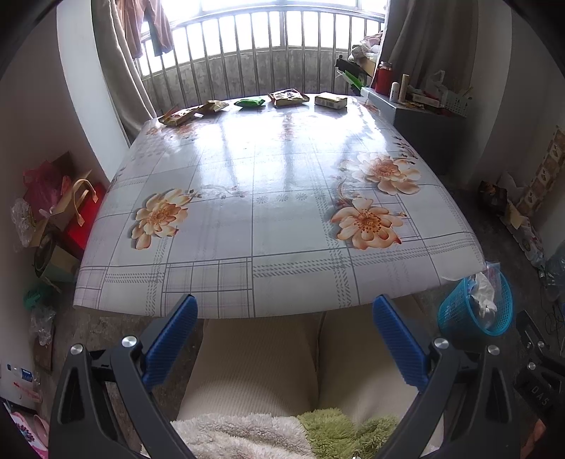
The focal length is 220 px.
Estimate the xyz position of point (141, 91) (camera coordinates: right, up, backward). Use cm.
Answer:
(-89.9, 92.5, -92.7)

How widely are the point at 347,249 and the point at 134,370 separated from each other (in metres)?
0.212

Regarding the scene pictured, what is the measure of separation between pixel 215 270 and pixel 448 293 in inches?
33.48

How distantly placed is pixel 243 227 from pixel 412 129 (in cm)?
102.9

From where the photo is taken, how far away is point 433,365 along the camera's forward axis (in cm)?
5.5

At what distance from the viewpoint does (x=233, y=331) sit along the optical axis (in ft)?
0.801

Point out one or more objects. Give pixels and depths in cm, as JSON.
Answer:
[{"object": "brown wrapper", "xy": [177, 117], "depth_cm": 49.2}, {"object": "table", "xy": [283, 219], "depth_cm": 25.3}, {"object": "small box", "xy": [330, 101], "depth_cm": 47.2}, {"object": "green packet", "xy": [250, 102], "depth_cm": 49.7}, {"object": "brown snack bag", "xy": [288, 97], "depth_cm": 50.1}]

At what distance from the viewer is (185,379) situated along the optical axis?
0.525 meters

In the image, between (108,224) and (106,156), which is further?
(106,156)

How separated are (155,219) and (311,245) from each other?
8.39 inches

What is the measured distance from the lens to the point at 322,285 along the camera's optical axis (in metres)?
0.203

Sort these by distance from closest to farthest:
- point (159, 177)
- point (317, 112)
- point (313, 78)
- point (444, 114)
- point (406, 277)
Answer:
point (406, 277) → point (159, 177) → point (317, 112) → point (444, 114) → point (313, 78)

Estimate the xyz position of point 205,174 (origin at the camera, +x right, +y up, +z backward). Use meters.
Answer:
(-0.121, 0.099, -0.319)

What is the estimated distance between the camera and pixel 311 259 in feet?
0.716

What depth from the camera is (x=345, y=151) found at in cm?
34.5

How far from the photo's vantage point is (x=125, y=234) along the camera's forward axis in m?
0.250

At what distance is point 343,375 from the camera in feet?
0.741
